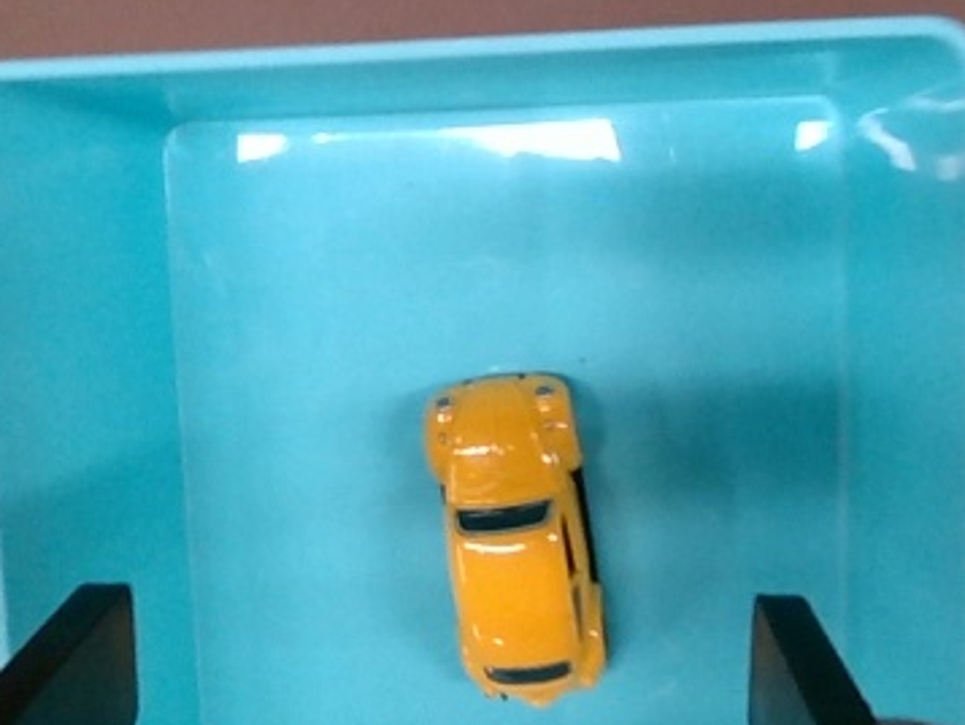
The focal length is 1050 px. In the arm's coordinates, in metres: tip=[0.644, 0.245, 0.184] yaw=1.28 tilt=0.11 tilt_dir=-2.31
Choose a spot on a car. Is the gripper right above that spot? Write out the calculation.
Car: at (498, 434)
Where the gripper would land: (530, 440)
Error right in the picture ≈ -0.010 m
Error up in the picture ≈ 0.002 m
Picture right, in the arm's axes = (cos(yaw), sin(yaw)) = (cos(1.28), sin(1.28)) = (0.287, 0.958)
Picture up, in the arm's axes = (-sin(yaw), cos(yaw)) = (-0.958, 0.287)
Move = error right × picture right + error up × picture up = -0.010 × (0.287, 0.958) + 0.002 × (-0.958, 0.287) = (-0.005, -0.009) m
Goal = tip + move = (0.644, 0.245) + (-0.005, -0.009) = (0.639, 0.236) m
Distance to move = √((-0.005)² + (-0.009)²) = 0.010 m
Lined up (within 0.02 m)? 0.010 < 0.02, so yes
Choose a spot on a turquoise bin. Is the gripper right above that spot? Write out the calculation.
Turquoise bin: at (228, 258)
Where the gripper would land: (530, 440)
Error right in the picture ≈ -0.101 m
Error up in the picture ≈ 0.056 m
Picture right, in the arm's axes = (cos(yaw), sin(yaw)) = (cos(1.28), sin(1.28)) = (0.287, 0.958)
Picture up, in the arm's axes = (-sin(yaw), cos(yaw)) = (-0.958, 0.287)
Move = error right × picture right + error up × picture up = -0.101 × (0.287, 0.958) + 0.056 × (-0.958, 0.287) = (-0.083, -0.081) m
Goal = tip + move = (0.644, 0.245) + (-0.083, -0.081) = (0.561, 0.164) m
Distance to move = √((-0.083)² + (-0.081)²) = 0.116 m
Lined up (within 0.02 m)? 0.116 ≥ 0.02, so no
